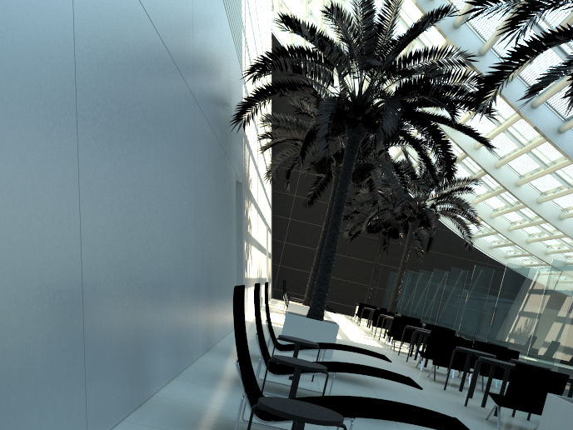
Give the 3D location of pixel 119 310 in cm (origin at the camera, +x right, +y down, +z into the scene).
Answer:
(-121, 68, 524)

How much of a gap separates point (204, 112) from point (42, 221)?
700cm

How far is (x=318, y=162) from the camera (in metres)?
19.5

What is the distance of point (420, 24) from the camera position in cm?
1277

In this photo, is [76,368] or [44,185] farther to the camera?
[76,368]

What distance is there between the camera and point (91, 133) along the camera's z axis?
4.74 metres

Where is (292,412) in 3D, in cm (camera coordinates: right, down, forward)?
(4, 117, 422)

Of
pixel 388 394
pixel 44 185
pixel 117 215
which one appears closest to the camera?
pixel 44 185

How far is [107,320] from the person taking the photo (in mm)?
4888

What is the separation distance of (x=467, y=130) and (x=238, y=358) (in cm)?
989

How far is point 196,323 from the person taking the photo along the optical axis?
930 centimetres

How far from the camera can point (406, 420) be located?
5.19 metres

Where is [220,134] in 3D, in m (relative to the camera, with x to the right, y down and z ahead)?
(-1.11, -1.30, 12.71)

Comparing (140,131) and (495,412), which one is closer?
(140,131)

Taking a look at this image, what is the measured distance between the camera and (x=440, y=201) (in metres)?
27.1

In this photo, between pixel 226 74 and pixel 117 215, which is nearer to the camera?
pixel 117 215

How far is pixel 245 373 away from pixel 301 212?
33.2 meters

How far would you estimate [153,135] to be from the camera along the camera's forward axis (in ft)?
22.3

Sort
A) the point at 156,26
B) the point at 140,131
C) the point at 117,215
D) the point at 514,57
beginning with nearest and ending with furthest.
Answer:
the point at 117,215
the point at 140,131
the point at 156,26
the point at 514,57

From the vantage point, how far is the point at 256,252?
23824mm

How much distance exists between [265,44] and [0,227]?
29.0 metres

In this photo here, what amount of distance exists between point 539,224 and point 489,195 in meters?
2.34

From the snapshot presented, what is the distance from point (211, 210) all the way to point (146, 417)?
19.8 ft
